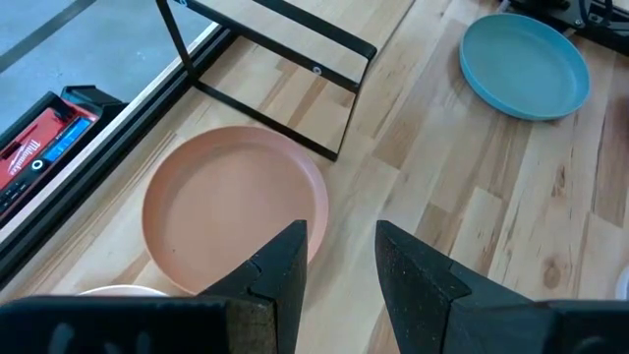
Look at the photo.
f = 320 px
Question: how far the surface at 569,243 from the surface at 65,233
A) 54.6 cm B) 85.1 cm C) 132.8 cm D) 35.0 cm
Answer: A)

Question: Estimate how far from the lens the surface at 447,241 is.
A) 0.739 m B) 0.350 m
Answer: B)

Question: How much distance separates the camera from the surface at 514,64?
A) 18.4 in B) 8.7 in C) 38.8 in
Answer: A)

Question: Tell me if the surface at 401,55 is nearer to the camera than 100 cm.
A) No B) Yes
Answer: B)

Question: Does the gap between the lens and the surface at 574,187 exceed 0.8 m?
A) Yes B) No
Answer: B)

